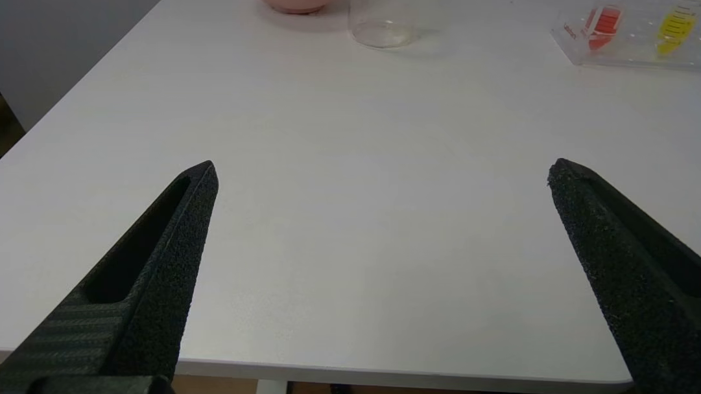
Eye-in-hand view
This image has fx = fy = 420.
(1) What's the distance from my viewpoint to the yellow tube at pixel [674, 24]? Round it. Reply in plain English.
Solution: The image puts the yellow tube at pixel [674, 24] at a depth of 0.43 meters.
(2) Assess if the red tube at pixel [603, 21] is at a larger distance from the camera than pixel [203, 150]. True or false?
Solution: true
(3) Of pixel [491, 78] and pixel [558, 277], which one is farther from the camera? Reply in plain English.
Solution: Comparing pixel [558, 277] with pixel [491, 78], the object at greater depth is pixel [491, 78].
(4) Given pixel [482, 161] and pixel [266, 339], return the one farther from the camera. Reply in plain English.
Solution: Measured from the camera, the farther of pixel [482, 161] and pixel [266, 339] is pixel [482, 161].
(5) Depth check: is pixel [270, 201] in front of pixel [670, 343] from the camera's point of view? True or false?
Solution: false
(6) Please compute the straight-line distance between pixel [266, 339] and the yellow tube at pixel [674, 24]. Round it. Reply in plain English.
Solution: The distance of pixel [266, 339] from the yellow tube at pixel [674, 24] is about 0.50 meters.
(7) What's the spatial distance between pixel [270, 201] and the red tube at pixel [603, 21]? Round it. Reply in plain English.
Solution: The actual distance between pixel [270, 201] and the red tube at pixel [603, 21] is close to 0.42 meters.
